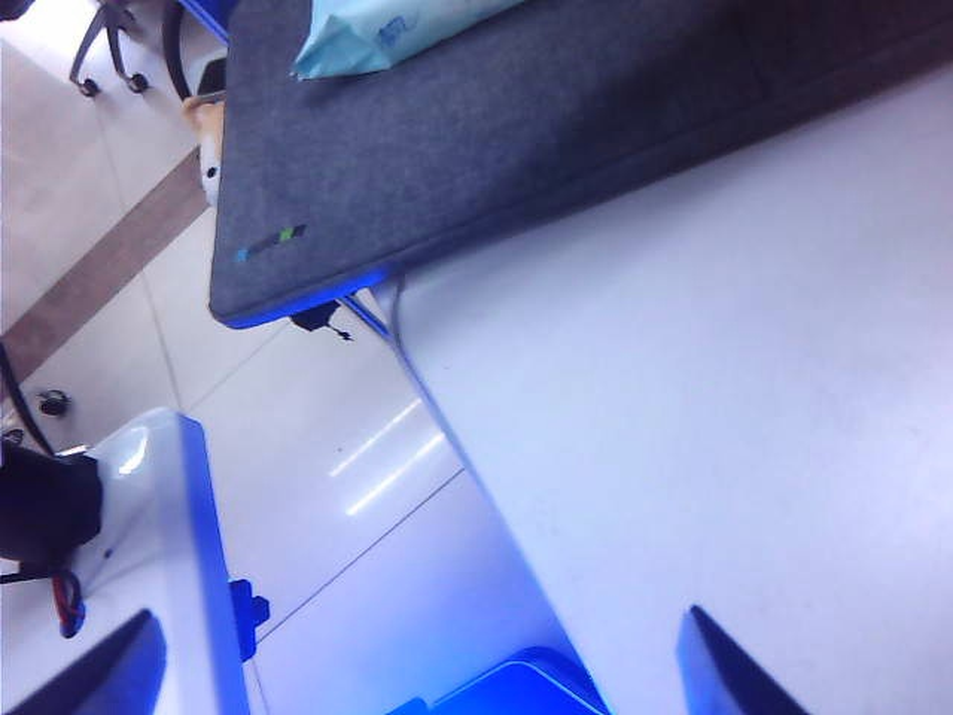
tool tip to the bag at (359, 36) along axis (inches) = 14.0
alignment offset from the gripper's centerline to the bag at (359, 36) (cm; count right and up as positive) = -6.9, 3.5
